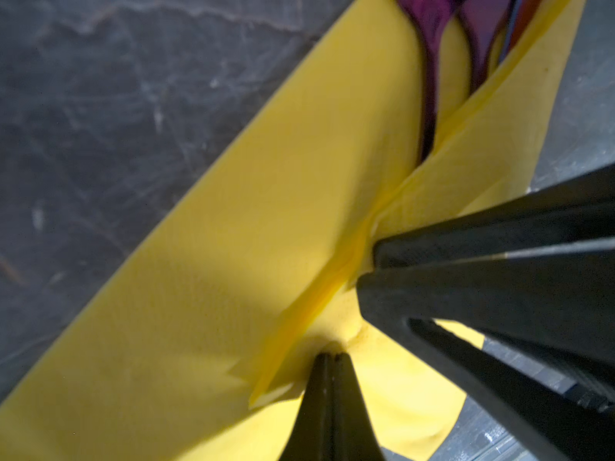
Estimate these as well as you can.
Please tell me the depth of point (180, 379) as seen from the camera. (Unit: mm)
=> Approximately 79 millimetres.
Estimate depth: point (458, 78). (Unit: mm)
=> Roughly 69 millimetres from the viewpoint.
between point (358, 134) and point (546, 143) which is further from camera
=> Point (546, 143) is further away.
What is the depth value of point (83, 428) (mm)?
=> Around 75 millimetres.
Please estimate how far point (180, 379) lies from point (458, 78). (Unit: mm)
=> ~114 millimetres
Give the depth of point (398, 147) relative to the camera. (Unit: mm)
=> Close to 72 millimetres.
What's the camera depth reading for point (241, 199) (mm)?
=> Around 65 millimetres.
